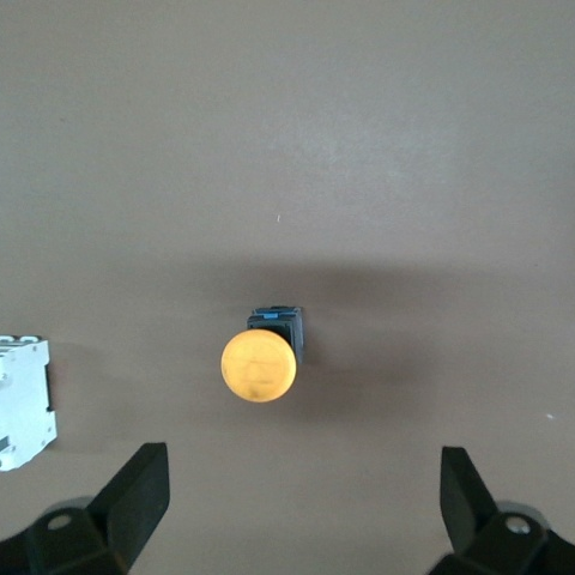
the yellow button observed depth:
236 mm
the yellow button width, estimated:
38 mm
